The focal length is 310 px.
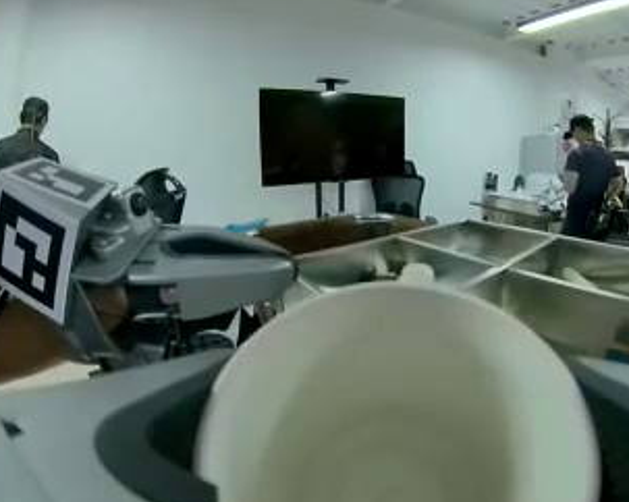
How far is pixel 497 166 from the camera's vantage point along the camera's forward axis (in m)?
3.243

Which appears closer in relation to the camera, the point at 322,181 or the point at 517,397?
the point at 517,397

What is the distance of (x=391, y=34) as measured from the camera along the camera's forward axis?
2.560 metres

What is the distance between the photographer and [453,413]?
7.5cm

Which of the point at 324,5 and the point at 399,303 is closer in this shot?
the point at 399,303

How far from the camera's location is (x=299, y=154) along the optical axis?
231.7 centimetres

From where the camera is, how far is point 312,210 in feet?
9.612

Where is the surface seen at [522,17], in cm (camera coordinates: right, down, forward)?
(227.2, -269.6, 244.7)

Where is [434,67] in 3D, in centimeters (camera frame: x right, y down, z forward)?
(118.5, -191.8, 273.6)

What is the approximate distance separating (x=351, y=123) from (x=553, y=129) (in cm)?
276.6

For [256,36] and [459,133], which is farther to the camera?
[459,133]

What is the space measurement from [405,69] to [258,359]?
3.308 meters

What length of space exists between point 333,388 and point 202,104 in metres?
2.858

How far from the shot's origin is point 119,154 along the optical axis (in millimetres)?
2463

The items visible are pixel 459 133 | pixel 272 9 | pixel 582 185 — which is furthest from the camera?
pixel 459 133

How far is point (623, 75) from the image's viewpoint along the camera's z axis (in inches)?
120.11

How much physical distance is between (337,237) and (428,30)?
9.948 feet

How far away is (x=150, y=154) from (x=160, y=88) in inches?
21.43

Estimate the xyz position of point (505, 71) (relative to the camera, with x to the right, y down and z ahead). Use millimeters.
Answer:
(2230, -2165, 2900)

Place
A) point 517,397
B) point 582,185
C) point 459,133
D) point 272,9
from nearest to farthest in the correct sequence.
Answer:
point 517,397 < point 582,185 < point 272,9 < point 459,133

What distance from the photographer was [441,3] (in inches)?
98.96

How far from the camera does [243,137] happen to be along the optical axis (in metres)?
2.627

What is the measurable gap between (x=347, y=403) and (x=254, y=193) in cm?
281.3
